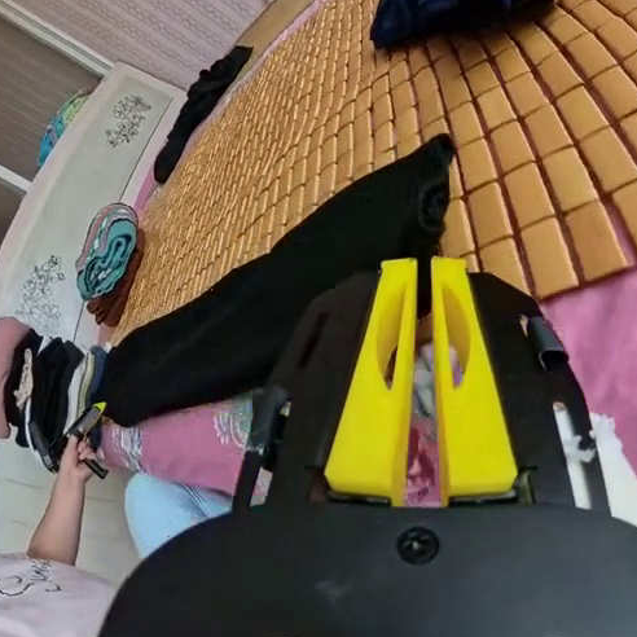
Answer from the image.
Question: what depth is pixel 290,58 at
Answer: 25in.

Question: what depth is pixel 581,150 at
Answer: 5in.

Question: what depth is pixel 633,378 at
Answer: 4in.

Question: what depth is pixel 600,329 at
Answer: 5in.

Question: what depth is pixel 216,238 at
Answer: 22in.

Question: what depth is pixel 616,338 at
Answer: 5in.

